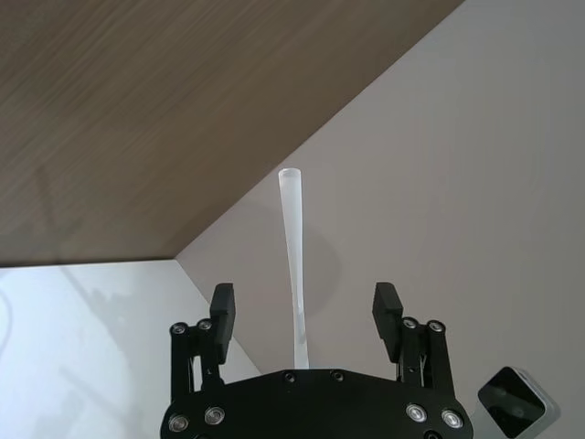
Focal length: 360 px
> Looking at this photo, is point [537, 292] or point [198, 71] farther from where the picture was taken?
point [537, 292]
> Along the viewing direction, how far away is point [45, 422] (cm)? Digits only.
30.6
> Give the range difference of point [160, 250] relative to point [191, 51]. Measure in cm. Digits only.
36.4
> Give me the range from the camera to point [245, 275]. Measure in cm. Digits only.
72.5
> Is point [214, 118] nearer than 65 cm to the camera or not?
yes
> How much is the distance from point [191, 51] to point [537, 292] (cm)? Digits only.
60.9
